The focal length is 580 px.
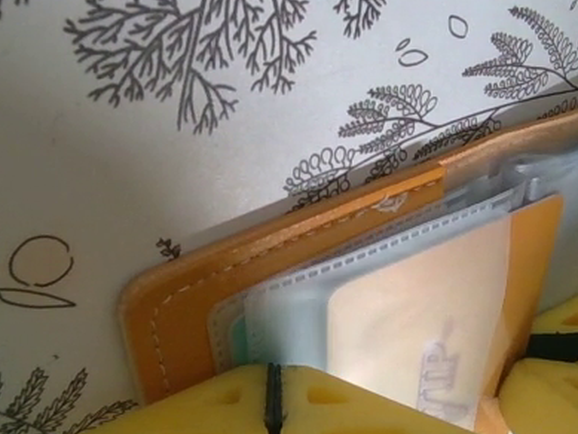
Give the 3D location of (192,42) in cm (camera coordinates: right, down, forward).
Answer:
(-1.2, -2.1, 6.8)

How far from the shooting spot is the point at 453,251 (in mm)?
105

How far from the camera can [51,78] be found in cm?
6.0

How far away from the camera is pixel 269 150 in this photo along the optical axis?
0.082 m

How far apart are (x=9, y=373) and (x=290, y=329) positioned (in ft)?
0.132

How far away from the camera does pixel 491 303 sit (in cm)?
11.9

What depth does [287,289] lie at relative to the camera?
88 mm

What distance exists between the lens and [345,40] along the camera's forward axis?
0.267 feet

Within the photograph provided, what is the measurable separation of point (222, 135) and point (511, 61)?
0.060 metres

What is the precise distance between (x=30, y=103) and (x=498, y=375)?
11.5cm

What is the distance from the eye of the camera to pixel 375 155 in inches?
3.75

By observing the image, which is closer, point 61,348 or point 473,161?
point 61,348

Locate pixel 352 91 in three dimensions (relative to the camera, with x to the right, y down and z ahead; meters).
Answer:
(0.010, -0.019, 0.086)

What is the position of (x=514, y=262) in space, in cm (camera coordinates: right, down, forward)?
(4.5, 0.9, 11.7)

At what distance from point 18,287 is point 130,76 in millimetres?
29

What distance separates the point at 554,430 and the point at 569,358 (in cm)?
1.9

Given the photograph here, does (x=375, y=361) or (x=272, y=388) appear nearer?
(x=272, y=388)

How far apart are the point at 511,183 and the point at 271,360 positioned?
5.5 cm

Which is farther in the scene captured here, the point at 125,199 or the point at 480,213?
the point at 480,213

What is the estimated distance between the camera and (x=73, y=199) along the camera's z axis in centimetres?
6.8

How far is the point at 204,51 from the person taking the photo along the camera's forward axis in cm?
6.9
